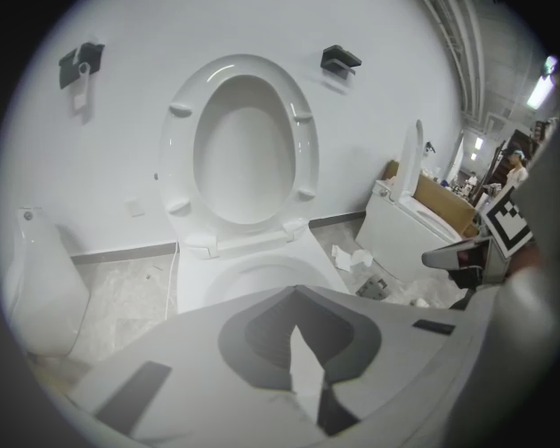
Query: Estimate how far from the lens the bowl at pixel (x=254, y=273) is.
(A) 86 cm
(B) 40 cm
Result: (B)
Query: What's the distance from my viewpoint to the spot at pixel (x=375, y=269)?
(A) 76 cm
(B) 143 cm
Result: (A)
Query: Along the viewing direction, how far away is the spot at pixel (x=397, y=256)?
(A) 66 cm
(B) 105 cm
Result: (A)
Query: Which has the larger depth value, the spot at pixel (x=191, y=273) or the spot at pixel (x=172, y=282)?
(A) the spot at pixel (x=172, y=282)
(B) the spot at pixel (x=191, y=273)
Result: (A)
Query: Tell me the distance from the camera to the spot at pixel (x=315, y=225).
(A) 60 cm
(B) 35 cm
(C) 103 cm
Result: (C)
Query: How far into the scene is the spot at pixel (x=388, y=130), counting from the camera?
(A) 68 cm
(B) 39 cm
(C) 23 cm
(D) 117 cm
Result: (A)
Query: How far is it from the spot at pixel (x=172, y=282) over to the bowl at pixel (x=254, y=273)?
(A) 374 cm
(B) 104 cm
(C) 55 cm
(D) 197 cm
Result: (C)
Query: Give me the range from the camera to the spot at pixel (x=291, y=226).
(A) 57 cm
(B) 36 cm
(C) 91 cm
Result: (B)
